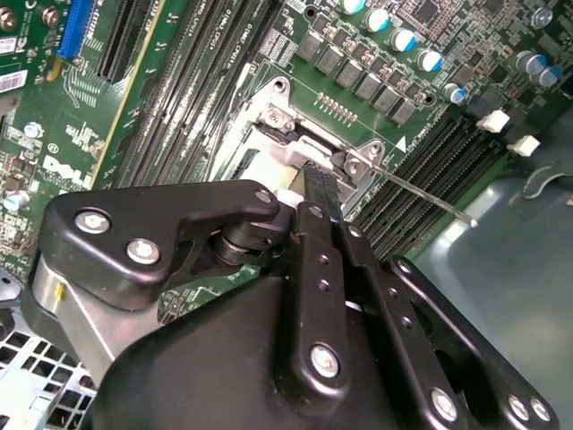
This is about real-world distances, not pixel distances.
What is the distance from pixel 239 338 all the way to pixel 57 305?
0.038 m

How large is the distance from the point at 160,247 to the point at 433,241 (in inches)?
6.73

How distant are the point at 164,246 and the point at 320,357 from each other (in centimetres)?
3.8

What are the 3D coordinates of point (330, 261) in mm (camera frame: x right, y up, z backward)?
(12, -13, -94)

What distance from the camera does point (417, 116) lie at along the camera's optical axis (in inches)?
6.59

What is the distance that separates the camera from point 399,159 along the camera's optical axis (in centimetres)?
17.9

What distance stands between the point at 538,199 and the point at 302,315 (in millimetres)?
148

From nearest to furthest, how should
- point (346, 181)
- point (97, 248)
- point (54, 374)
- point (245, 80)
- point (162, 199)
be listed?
point (97, 248) < point (162, 199) < point (245, 80) < point (346, 181) < point (54, 374)

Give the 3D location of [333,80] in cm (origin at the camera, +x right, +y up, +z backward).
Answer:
(2.2, 6.0, -16.0)

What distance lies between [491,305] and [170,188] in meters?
0.144

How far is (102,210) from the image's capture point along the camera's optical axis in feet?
0.240

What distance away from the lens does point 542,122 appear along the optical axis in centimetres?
16.8

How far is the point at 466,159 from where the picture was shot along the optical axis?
0.174 meters

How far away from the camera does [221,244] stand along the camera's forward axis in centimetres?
10.9

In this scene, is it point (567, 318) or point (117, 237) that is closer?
point (117, 237)

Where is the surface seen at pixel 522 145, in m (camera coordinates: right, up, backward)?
(0.105, 0.030, -0.155)

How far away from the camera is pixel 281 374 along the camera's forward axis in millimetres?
61

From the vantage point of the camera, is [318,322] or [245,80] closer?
[318,322]

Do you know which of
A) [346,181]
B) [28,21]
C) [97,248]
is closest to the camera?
[97,248]

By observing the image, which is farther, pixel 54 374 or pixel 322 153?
pixel 54 374

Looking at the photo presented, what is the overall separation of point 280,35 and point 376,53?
0.042m

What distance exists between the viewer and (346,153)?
0.175 meters

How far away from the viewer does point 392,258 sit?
0.402 ft
